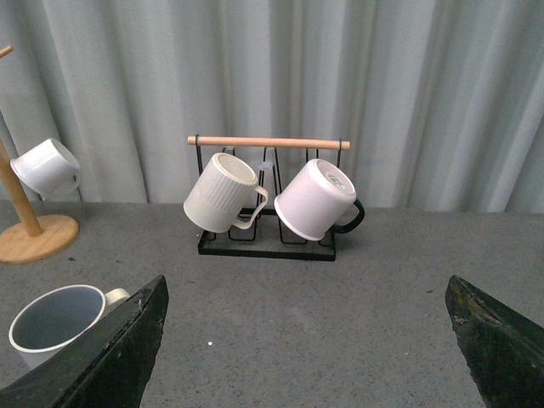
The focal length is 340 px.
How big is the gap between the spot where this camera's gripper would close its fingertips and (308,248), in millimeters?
468

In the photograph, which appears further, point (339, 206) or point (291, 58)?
point (291, 58)

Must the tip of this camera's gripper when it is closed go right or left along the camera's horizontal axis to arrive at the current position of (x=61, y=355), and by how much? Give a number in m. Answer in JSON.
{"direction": "left", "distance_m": 0.050}

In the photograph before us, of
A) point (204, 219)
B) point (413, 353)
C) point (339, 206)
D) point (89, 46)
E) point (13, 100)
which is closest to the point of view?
point (413, 353)

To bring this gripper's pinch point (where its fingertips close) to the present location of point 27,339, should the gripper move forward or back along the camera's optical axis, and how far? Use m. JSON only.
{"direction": "forward", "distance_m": 0.225}

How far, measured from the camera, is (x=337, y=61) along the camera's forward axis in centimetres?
55.8

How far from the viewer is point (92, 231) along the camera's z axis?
612 millimetres

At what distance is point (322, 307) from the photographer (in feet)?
1.501

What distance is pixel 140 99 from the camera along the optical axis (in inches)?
23.83

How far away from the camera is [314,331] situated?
0.423 m

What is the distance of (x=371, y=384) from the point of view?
363mm

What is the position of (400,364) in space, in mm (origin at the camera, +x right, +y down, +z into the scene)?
(146, 179, 384)

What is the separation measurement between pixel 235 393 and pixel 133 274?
25.5 centimetres

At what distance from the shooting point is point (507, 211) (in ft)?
2.255

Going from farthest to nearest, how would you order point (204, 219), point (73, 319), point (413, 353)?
point (204, 219)
point (413, 353)
point (73, 319)

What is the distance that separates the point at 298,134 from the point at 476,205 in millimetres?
399

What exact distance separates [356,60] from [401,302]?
0.403m

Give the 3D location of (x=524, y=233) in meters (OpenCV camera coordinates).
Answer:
(0.463, 0.047, 0.615)

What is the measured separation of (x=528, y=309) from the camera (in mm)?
455

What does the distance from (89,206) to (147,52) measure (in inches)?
13.19

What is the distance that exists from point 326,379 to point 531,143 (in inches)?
22.34

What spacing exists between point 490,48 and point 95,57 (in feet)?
2.079

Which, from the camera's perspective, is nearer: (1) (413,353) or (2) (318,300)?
(1) (413,353)

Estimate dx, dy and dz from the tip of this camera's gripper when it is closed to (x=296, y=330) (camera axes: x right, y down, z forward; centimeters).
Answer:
(2.2, 13.2, 32.5)

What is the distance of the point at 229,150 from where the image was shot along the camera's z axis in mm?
560

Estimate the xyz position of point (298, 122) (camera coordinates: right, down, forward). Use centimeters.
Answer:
(5.0, -16.4, 65.1)

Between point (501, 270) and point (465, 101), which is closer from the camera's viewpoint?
point (501, 270)
